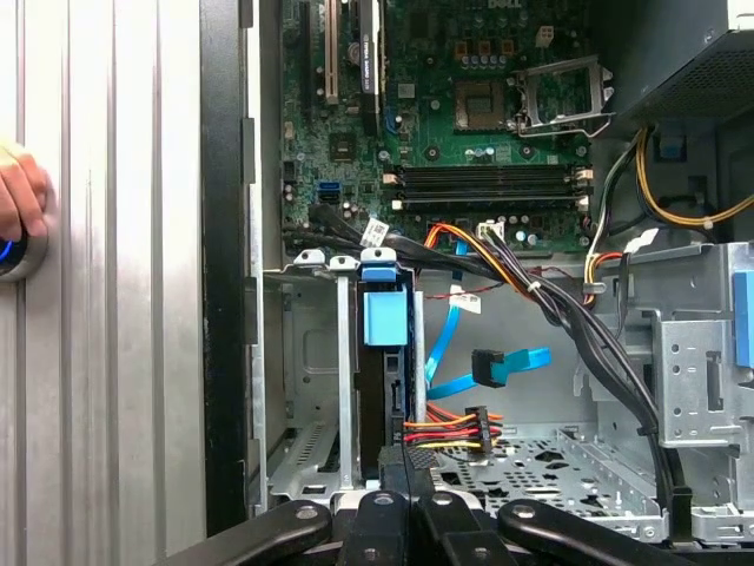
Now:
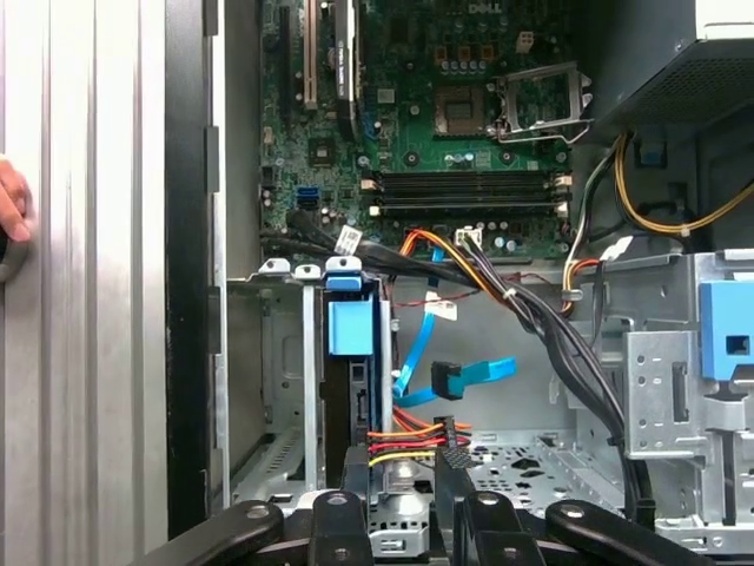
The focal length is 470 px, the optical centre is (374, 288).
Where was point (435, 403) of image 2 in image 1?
[461, 395]
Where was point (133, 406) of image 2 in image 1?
[154, 401]
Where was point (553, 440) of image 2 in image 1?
[574, 433]
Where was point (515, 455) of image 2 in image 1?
[537, 448]
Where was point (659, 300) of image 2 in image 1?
[687, 290]
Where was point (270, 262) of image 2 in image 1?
[305, 253]
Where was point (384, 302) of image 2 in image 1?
[417, 293]
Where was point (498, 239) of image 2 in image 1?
[519, 233]
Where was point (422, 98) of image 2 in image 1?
[442, 93]
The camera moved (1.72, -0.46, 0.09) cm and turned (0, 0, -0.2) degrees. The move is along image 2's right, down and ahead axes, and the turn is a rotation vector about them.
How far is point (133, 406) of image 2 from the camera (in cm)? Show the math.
In image 1: (154, 401)
Lens distortion: small
With the camera's turn undone = (154, 401) rotated by (0, 0, 0.2) degrees = (154, 400)
Disparity in x = 154 - 133 = 21 px
Pixels from centre = 154 - 374 = -220 px
Depth = (focal length * move right - pixels from centre * move ahead) / disparity = (470 * 1.72 - (-220) * 0.09) / 21 = (808.4 - (-19.8)) / 21 = 828.2 / 21 = 39.4 cm
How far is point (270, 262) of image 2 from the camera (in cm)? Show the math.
In image 1: (305, 253)
Lens distortion: small
With the camera's turn undone = (305, 253) rotated by (0, 0, 0.2) degrees = (305, 253)
Disparity in x = 305 - 270 = 35 px
Pixels from centre = 305 - 374 = -69 px
Depth = (focal length * move right - pixels from centre * move ahead) / disparity = (470 * 1.72 - (-69) * 0.09) / 35 = (808.4 - (-6.21)) / 35 = 814.61 / 35 = 23.3 cm
